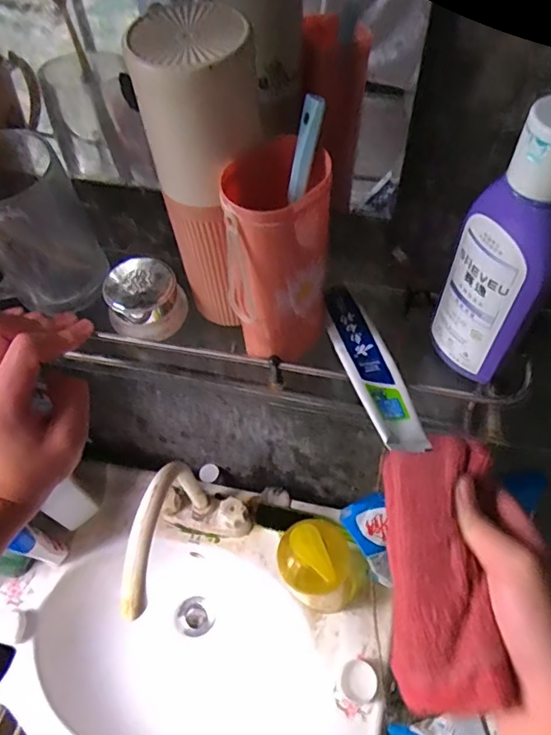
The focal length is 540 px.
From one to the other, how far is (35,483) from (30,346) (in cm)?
9.8

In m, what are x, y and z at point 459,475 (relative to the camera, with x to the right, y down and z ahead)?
(0.125, 0.074, 0.363)

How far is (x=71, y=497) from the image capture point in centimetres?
79.1

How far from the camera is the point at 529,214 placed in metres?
0.272

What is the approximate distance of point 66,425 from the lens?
379mm

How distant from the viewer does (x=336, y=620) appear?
2.411 feet

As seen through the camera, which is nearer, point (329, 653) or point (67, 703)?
point (329, 653)

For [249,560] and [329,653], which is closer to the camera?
[329,653]

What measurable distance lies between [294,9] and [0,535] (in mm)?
402

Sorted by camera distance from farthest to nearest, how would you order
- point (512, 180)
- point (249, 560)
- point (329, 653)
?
point (249, 560) → point (329, 653) → point (512, 180)

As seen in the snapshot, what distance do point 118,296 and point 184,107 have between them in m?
0.158

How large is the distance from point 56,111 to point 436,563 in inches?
18.05

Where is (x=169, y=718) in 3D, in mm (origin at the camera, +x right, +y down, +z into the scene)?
(-169, 559, 845)

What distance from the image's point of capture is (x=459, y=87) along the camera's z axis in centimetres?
31.4

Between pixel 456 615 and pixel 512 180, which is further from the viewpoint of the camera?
pixel 456 615

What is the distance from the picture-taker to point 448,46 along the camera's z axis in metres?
0.301

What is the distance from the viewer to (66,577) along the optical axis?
788 mm

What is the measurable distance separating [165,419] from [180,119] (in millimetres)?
522

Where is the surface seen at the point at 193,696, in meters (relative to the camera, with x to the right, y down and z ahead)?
(-0.129, 0.520, 0.841)

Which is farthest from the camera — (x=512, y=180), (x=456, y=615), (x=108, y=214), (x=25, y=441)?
(x=108, y=214)

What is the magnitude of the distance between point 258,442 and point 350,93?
472mm

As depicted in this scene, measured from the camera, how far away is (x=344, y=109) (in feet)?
1.320

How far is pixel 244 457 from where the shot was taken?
798mm
